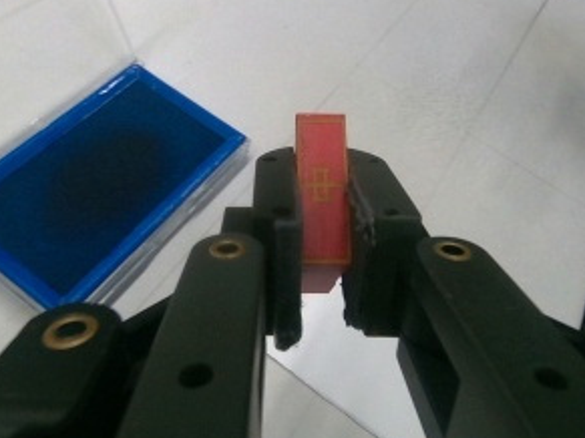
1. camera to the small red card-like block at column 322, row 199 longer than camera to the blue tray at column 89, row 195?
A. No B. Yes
A
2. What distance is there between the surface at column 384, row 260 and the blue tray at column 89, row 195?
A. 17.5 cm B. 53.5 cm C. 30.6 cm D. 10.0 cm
A
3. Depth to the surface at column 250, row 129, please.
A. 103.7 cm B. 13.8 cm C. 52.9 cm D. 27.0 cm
D
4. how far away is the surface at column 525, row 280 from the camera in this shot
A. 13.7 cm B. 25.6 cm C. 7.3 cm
B
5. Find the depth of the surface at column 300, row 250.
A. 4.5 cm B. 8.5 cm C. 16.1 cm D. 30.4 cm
B
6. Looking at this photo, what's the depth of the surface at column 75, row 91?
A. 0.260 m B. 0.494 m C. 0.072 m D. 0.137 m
A
